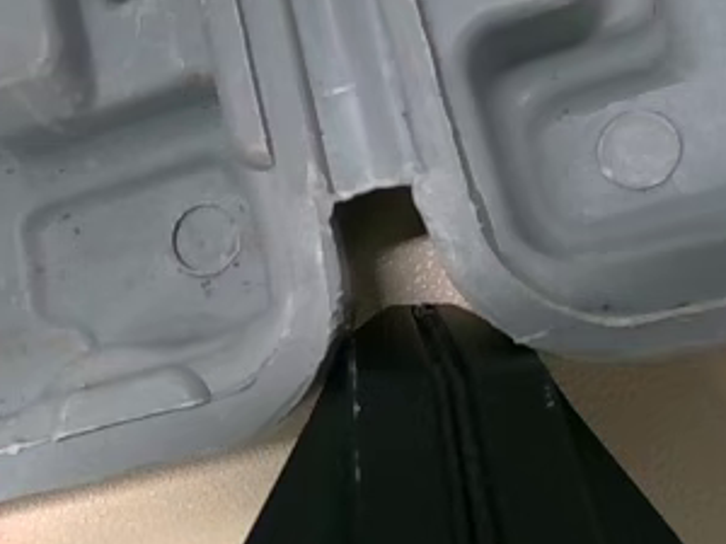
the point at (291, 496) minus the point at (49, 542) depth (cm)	-4.5
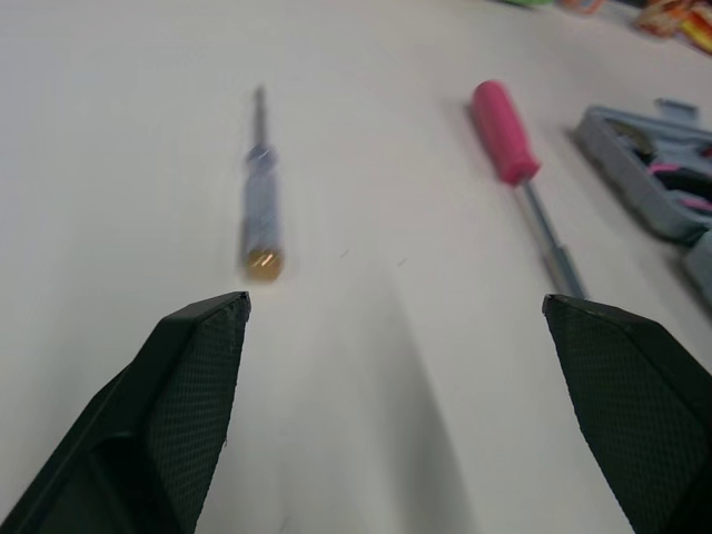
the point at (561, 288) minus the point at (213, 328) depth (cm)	10.7
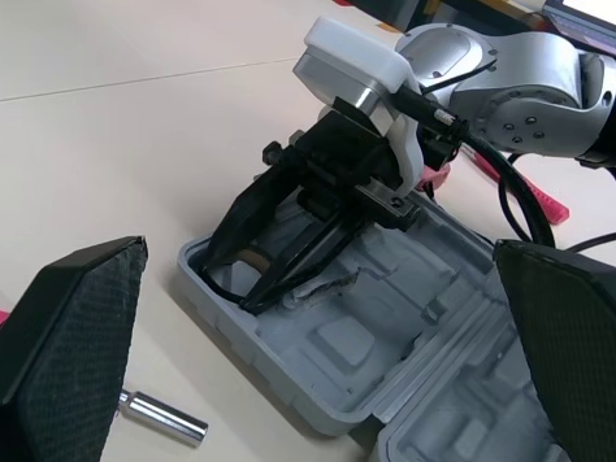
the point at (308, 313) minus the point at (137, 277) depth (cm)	16.3
